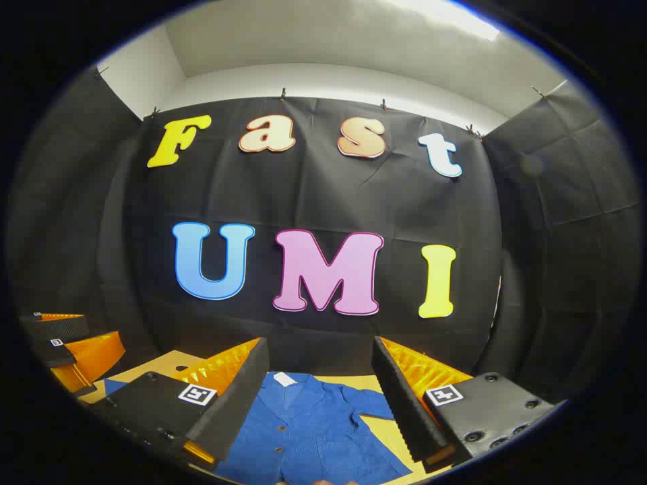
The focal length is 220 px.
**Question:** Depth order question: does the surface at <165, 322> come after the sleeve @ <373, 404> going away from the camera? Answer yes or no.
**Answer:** Yes.

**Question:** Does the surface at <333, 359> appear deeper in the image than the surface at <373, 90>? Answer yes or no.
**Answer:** No.

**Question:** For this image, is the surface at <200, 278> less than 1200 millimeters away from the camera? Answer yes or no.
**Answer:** Yes.

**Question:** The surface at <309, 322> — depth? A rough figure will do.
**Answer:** It's roughly 679 millimeters from the lens.

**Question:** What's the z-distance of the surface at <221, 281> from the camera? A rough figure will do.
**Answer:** Looks like 673 millimeters.

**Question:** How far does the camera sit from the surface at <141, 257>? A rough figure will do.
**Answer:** It's about 642 millimeters away.

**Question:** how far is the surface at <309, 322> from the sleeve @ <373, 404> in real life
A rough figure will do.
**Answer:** ~384 millimeters

